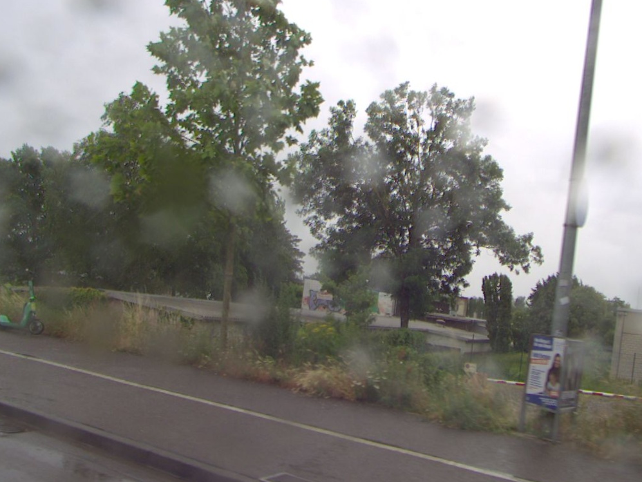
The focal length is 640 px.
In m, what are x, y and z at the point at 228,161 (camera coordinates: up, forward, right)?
(1.26, 10.85, -1.55)

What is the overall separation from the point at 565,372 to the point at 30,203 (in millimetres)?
56204

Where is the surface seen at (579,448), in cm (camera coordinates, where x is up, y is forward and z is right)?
(-233, 724, 304)

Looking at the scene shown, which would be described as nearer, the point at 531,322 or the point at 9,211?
the point at 9,211

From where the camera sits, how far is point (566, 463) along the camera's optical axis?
21.6ft

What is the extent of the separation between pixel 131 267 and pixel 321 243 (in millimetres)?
18011

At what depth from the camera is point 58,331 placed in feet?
40.6

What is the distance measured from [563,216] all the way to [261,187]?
19.8ft

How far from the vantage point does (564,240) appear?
26.0 ft

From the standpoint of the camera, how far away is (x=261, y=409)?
7.64m

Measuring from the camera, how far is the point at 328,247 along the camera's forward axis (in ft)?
122

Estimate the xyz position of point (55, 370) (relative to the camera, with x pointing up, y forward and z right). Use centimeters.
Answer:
(-176, 887, -376)

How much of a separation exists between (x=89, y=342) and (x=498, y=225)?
27.3 meters

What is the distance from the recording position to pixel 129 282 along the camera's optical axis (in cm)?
4815

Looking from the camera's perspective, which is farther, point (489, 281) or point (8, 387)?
point (489, 281)

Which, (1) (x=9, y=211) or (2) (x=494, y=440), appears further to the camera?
(1) (x=9, y=211)

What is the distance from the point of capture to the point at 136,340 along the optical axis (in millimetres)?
11661

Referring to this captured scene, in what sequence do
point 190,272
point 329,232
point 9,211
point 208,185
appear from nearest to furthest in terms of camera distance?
point 208,185 → point 329,232 → point 9,211 → point 190,272

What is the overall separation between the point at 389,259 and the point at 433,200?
402 cm

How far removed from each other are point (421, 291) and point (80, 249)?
82.7 ft

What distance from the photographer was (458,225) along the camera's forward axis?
3388 cm

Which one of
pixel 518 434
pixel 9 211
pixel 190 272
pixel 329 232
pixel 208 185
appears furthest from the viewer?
pixel 190 272

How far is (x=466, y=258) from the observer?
38.6 m
